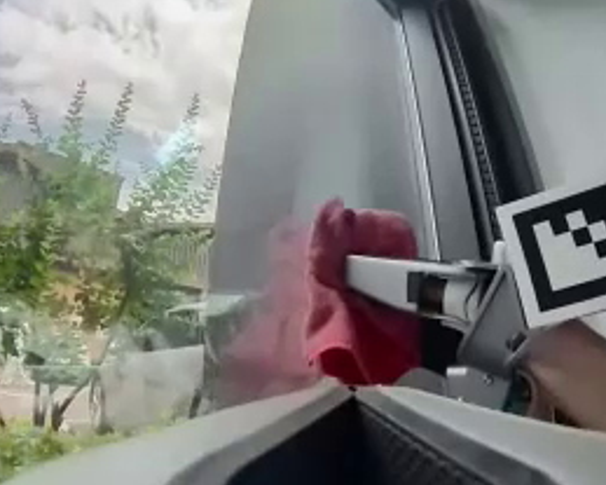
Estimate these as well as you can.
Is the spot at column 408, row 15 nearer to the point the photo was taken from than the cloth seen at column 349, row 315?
no
